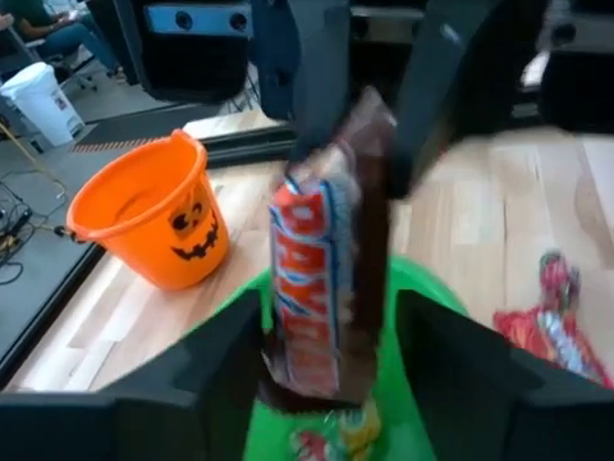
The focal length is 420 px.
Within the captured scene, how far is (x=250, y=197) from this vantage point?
23.34 inches

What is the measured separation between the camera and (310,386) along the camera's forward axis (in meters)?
0.097

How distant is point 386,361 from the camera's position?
1.026 ft

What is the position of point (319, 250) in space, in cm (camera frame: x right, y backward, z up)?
(0.2, -7.7, -0.4)

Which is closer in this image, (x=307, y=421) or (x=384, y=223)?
(x=384, y=223)

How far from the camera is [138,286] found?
0.530 meters

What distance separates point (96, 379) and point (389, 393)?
1.045 ft

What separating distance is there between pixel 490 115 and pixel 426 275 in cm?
12.7

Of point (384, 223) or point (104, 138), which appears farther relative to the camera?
point (104, 138)

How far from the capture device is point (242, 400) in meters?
0.082

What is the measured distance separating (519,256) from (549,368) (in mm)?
352

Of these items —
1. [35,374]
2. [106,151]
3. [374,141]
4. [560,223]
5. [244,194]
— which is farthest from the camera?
[106,151]

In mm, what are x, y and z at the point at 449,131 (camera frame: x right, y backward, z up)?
(35, -103, 24)

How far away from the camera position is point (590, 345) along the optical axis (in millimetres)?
309

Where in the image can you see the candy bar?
[321, 288]

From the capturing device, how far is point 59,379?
45.6cm

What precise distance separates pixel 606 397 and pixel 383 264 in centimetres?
4.2

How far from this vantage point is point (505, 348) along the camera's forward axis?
7.3 centimetres
